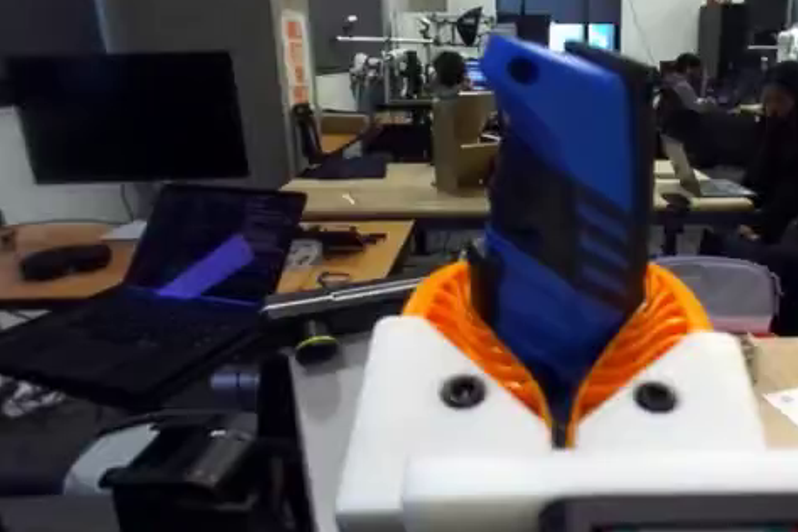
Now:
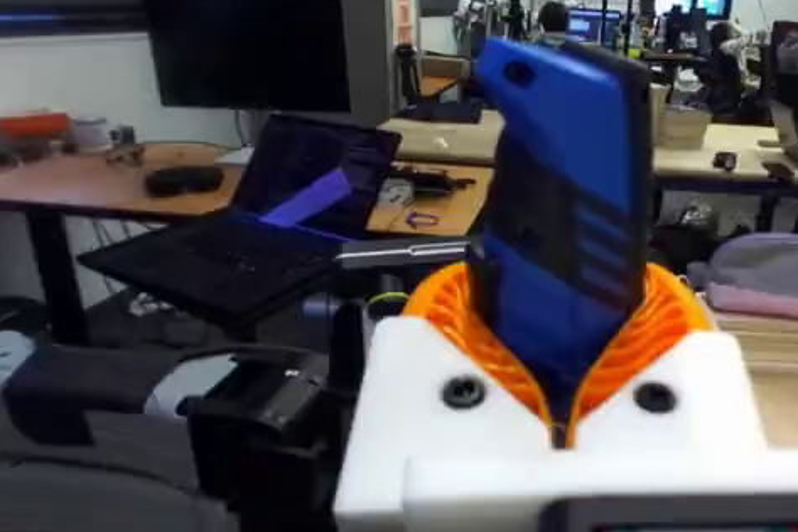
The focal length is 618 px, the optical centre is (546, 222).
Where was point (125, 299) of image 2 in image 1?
[2, 398]
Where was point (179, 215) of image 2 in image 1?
[63, 299]
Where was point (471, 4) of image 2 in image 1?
[367, 60]
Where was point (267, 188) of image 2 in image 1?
[163, 260]
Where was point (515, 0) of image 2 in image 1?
[411, 54]
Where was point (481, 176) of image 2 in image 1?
[394, 230]
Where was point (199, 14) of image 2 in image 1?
[76, 86]
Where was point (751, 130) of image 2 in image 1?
hidden
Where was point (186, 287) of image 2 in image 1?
[80, 373]
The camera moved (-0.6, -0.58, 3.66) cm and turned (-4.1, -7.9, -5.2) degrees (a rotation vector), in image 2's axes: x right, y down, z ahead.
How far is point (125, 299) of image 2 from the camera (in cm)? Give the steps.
Match in image 1: (2, 398)
Lens distortion: small
Corrected for the turn = (2, 398) rotated by (4.1, 7.9, 5.2) degrees = (134, 296)
Disparity in x = 134 - 125 = 9 px, too small to triangulate
Depth by eye ≈ 223.5 cm
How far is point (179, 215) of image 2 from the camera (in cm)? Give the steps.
Match in image 1: (63, 299)
Lens distortion: small
Corrected for the turn = (63, 299) rotated by (4.1, 7.9, 5.2) degrees = (187, 213)
Disparity in x = 187 - 179 = 8 px, too small to triangulate
Depth by eye ≈ 139.3 cm
